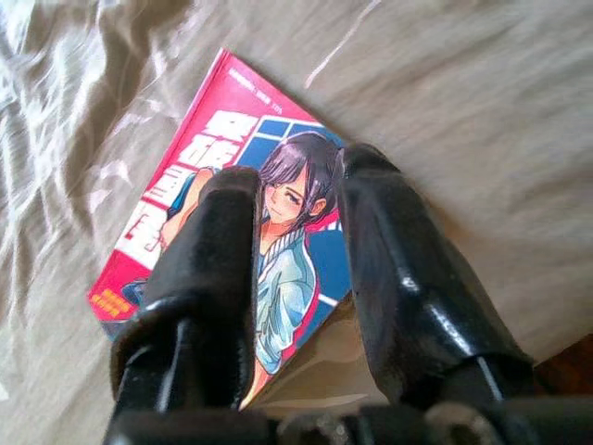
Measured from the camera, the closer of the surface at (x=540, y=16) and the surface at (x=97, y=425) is the surface at (x=540, y=16).
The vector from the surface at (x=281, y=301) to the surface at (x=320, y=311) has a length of 0.8 inches.
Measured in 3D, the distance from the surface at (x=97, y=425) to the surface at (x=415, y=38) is 12.8 inches.
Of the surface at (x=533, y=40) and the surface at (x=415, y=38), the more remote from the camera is the surface at (x=415, y=38).
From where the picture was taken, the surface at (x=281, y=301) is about 7.3 inches away.
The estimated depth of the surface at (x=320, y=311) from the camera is 7.0 inches.
